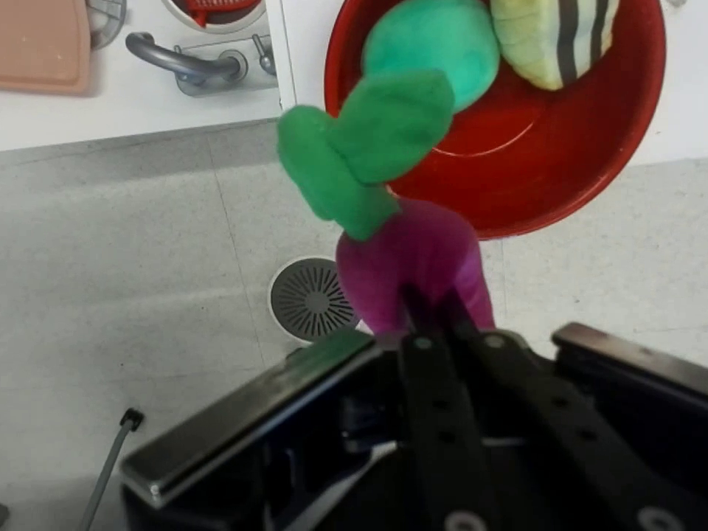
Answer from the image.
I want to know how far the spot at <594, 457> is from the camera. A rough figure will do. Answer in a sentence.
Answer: The camera is separated from the spot at <594, 457> by 8 cm.
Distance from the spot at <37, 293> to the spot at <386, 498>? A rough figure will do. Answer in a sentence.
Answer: The distance from the spot at <386, 498> to the spot at <37, 293> is 148 cm.
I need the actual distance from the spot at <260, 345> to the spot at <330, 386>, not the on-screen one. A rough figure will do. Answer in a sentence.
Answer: The estimated distance from the spot at <330, 386> to the spot at <260, 345> is 128 cm.
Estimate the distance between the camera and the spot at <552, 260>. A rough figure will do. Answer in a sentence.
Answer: The range from the camera to the spot at <552, 260> is 124 cm.
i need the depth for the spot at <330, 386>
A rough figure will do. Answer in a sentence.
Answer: The depth of the spot at <330, 386> is 11 cm.
